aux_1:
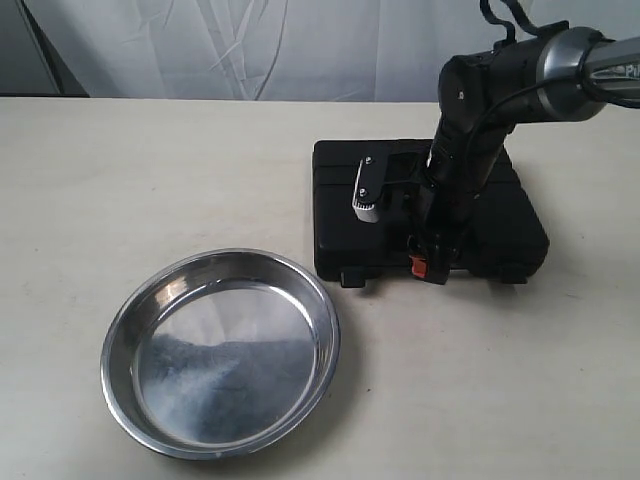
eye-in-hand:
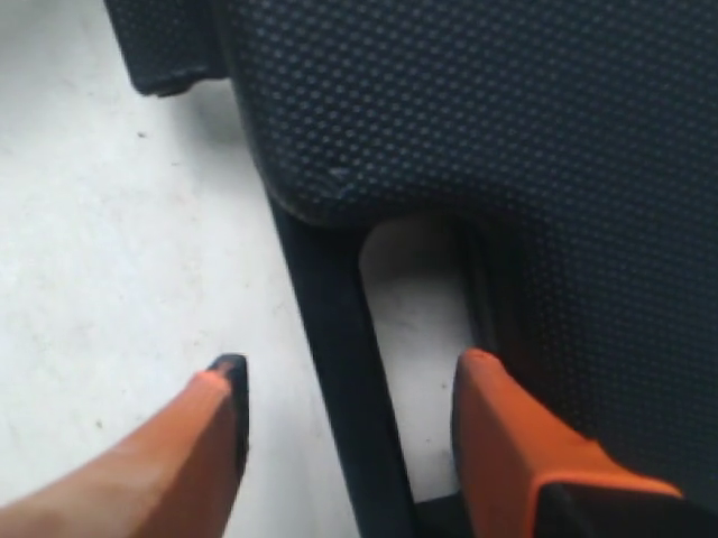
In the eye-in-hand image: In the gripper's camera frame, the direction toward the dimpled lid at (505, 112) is up.
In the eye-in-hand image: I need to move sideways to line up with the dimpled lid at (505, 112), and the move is 2.5 centimeters to the right.
